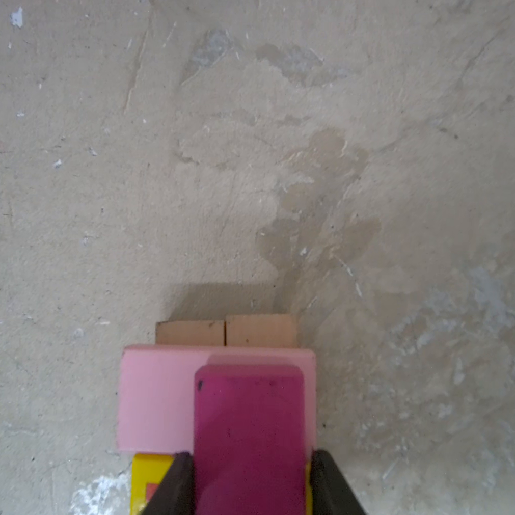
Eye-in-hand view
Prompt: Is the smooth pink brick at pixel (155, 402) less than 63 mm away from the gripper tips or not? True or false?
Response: True

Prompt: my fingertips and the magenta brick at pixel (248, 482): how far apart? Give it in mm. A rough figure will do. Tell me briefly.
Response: Around 11 mm to the magenta brick at pixel (248, 482).

